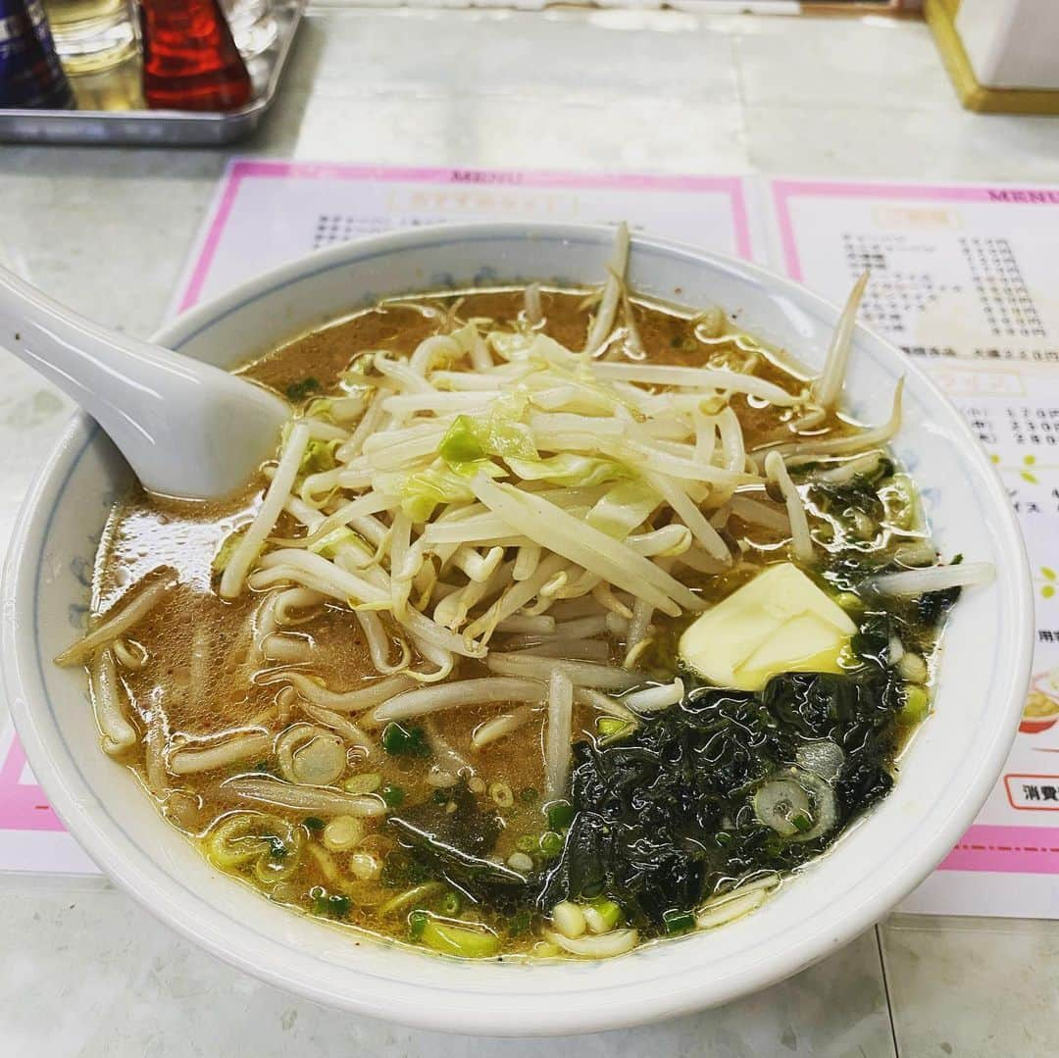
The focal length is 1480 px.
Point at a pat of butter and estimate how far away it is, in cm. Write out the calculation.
Location: (767, 630)
Edge pixels: (680, 653), (843, 611)
Size in the image = sqrt((843 - 680)^2 + (653 - 611)^2) = 168 px
Actual size ≈ 3.7 cm
Distance from the camera = focal length * actual size / size in the image = 1480 * 3.7 / 168 = 32.6 cm
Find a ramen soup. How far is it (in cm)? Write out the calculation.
Location: (529, 627)
Edge pixels: (96, 690), (986, 570)
Size in the image = sqrt((986 - 96)^2 + (690 - 570)^2) = 898 px
Actual size ≈ 19.7 cm
Distance from the camera = focal length * actual size / size in the image = 1480 * 19.7 / 898 = 32.5 cm
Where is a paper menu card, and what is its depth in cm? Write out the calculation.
Location: (437, 195)
Edge pixels: (209, 221), (742, 195)
Size in the image = sqrt((742 - 209)^2 + (221 - 195)^2) = 534 px
Actual size ≈ 17.8 cm
Distance from the camera = focal length * actual size / size in the image = 1480 * 17.8 / 534 = 49.3 cm
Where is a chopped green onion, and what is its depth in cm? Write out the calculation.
Location: (460, 938)
Edge pixels: (421, 932), (499, 947)
Size in the image = sqrt((499 - 421)^2 + (947 - 932)^2) = 79 px
Actual size ≈ 1.5 cm
Distance from the camera = focal length * actual size / size in the image = 1480 * 1.5 / 79 = 28.1 cm
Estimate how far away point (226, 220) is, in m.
0.489
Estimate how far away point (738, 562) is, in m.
0.342
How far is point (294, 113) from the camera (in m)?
0.543
